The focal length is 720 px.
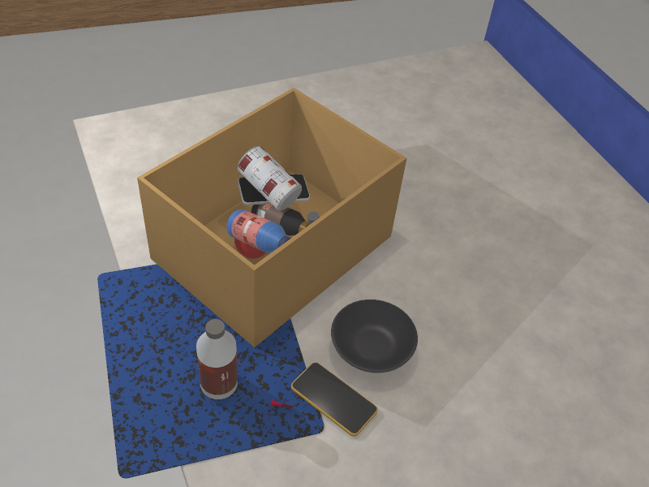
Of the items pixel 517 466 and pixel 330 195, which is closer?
pixel 517 466

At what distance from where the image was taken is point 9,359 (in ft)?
7.58

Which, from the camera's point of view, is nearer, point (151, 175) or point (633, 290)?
point (151, 175)

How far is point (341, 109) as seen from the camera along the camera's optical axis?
5.971ft

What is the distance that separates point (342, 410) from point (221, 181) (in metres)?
0.53

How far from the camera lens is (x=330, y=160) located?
1.53m

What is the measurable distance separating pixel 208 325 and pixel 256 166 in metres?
0.37

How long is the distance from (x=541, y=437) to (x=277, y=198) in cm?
63.9

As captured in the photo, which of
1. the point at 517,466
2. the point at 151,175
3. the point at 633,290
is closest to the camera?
the point at 517,466

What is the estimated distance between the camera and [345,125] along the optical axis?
1435 millimetres

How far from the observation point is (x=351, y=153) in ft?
4.81

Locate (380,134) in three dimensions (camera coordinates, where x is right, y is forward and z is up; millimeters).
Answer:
(138, 1766, 267)

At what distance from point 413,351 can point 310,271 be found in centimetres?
23.5

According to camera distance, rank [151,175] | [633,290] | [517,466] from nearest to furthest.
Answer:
[517,466]
[151,175]
[633,290]

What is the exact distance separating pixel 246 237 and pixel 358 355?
0.30 m

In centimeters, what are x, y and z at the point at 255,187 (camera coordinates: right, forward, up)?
(-13.3, 140.4, 11.0)

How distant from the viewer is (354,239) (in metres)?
1.40

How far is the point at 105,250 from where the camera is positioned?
2641mm

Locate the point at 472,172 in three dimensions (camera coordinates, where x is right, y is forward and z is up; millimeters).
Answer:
(348, 1695, 167)

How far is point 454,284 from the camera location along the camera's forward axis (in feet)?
4.79

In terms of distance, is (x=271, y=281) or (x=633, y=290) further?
(x=633, y=290)

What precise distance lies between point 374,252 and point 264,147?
0.32 m

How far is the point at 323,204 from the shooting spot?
1580 mm
